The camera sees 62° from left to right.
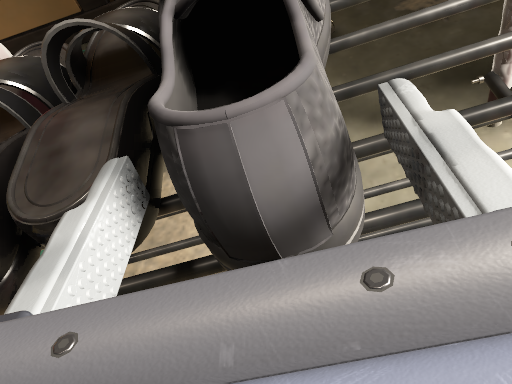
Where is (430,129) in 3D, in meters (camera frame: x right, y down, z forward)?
(0.045, -0.016, 0.109)

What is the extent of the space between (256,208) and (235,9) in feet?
0.683

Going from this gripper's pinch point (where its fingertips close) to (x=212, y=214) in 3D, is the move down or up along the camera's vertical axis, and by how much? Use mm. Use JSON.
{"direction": "down", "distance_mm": 24}

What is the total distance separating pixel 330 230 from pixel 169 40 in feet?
0.323

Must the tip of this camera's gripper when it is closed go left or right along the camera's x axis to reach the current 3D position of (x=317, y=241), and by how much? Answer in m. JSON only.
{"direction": "right", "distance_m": 0.023}

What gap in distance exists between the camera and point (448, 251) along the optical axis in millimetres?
61

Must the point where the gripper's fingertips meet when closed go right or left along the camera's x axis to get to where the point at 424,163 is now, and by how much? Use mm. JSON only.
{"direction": "right", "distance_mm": 42}

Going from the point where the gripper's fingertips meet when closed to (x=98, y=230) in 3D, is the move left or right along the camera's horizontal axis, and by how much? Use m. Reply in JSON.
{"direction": "left", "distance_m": 0.046}

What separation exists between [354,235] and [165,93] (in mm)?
90

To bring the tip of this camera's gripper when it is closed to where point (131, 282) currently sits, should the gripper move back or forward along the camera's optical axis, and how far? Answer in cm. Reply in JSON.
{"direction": "forward", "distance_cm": 4.5}

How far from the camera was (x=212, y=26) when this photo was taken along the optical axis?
28.6cm

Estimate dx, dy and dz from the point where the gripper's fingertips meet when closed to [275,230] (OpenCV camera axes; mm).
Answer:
(7, 30, -17)

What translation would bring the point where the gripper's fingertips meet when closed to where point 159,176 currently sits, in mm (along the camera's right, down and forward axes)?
(-50, 9, 70)

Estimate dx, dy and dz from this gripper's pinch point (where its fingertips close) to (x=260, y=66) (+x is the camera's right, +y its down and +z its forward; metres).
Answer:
(0.003, -0.053, 0.082)

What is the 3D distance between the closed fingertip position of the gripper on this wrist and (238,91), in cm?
7.9

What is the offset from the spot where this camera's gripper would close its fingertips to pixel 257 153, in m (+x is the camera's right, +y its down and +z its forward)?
(0.001, 0.006, -0.034)

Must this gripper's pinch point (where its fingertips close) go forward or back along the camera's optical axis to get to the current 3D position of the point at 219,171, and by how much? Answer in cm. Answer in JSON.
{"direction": "back", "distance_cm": 3.1}

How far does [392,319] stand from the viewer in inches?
2.16

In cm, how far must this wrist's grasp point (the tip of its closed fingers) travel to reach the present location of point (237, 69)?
10.3

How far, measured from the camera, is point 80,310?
74mm
